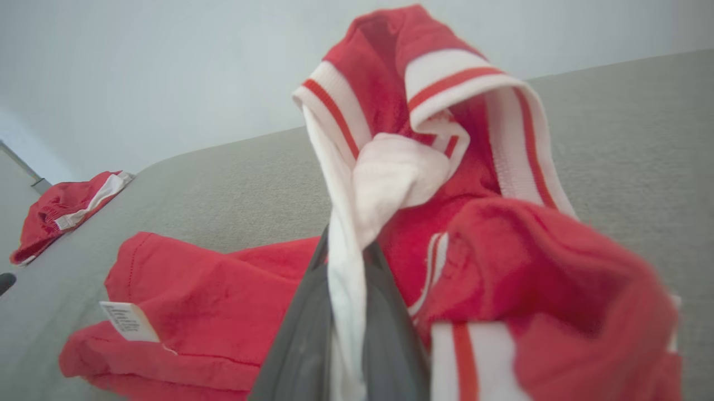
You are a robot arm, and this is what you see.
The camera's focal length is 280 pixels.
How much more remote from the camera is the spot at <89, 25> than the spot at <375, 208>? -> Approximately 46.5 cm
Tell me how far into the scene the spot at <574, 195> sits, measured from the camera. -> Approximately 16.5 cm
Depth of the spot at <130, 283> from the viewer? -> Approximately 19.8 cm
Camera-wise, the spot at <329, 72> or the spot at <154, 221>, which is closer? -> The spot at <329, 72>
Is the spot at <616, 206> less than 7.6 cm out from the lens? Return a boolean. -> False
